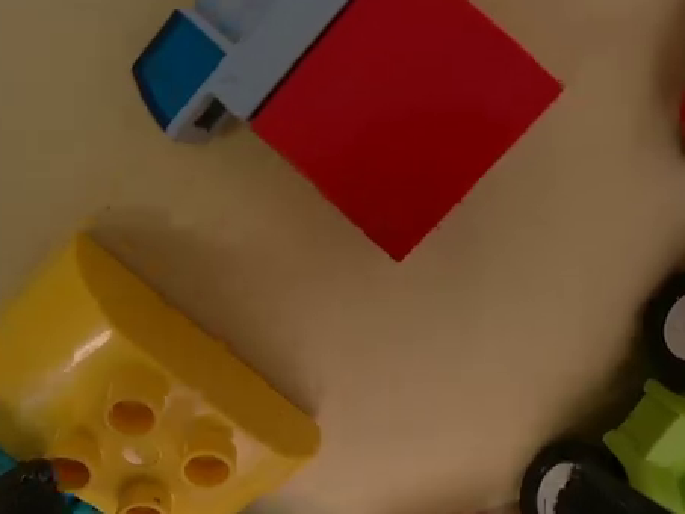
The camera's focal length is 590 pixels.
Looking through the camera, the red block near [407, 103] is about 8 cm away.
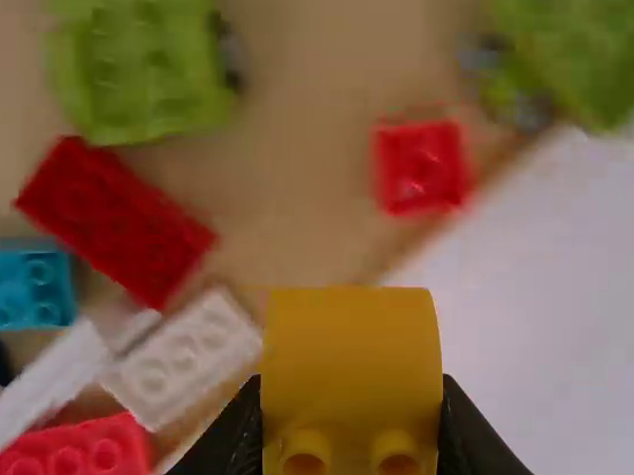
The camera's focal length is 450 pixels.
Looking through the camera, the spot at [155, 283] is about 17 cm away.
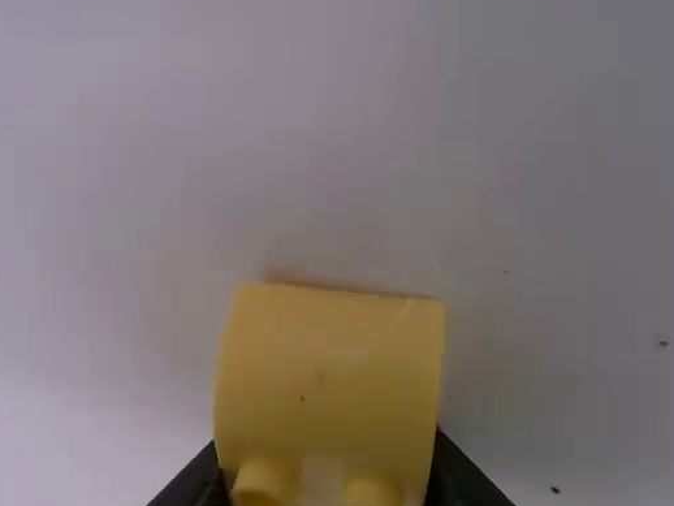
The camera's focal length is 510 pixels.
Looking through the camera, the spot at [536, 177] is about 6 cm away.
